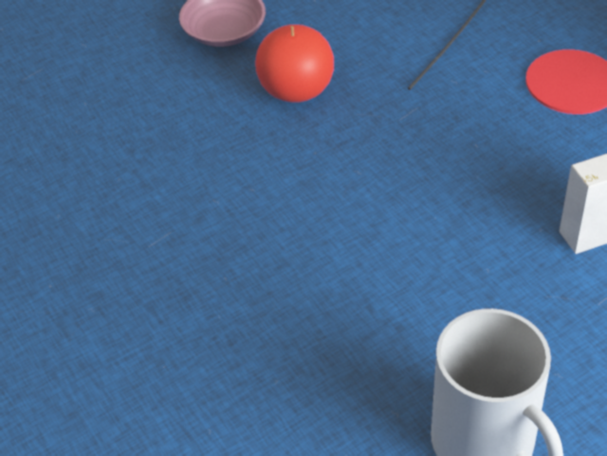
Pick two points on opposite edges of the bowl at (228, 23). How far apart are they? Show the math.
Physical size ≈ 8.5 cm
Edges: (180, 23), (261, 23)
Size in pixels = 261 − 180 = 81 px
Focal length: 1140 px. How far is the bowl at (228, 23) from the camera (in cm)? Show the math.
Depth = focal length × physical size / size in pixels = 1140 × 8.5 / 81 = 119.6 cm
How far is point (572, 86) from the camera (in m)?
1.128
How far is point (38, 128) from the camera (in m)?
1.132
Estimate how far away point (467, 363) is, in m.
0.864
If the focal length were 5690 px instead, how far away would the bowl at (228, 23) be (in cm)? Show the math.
Depth = focal length × physical size / size in pixels = 5690 × 8.5 / 81 = 597.1 cm
